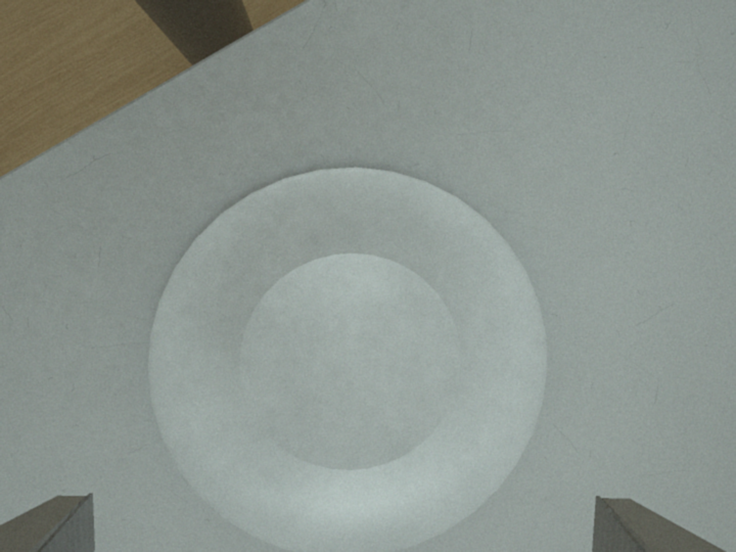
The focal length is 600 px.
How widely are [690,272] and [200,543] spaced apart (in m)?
0.378

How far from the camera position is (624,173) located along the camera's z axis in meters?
0.396

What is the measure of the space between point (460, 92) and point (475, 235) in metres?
0.092

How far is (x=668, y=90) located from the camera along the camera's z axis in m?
0.392

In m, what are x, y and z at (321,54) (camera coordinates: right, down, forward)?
(-0.029, -0.138, 0.372)

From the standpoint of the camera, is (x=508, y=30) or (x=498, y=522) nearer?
(x=508, y=30)

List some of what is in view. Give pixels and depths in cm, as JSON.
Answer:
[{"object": "plate", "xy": [348, 362], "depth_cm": 39.1}]

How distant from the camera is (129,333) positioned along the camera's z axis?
38.2cm

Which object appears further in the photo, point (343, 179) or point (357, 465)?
point (357, 465)

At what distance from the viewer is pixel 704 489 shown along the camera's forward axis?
42.6 cm

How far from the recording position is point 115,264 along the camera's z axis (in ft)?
1.234

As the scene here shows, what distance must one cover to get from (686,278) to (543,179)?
0.400 ft

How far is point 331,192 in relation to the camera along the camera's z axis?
0.367 meters

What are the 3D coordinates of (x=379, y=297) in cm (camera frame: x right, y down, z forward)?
(0.8, 1.4, 38.8)

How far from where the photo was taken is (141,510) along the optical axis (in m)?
0.395

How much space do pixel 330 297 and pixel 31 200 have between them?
194 millimetres

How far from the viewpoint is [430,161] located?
15.15 inches
